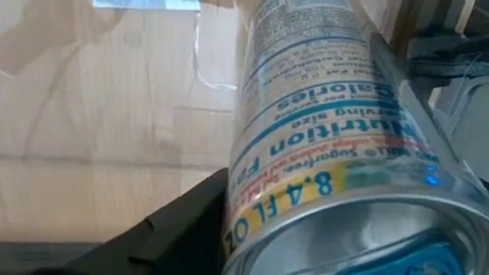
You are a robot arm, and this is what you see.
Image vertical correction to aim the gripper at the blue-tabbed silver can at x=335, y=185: up
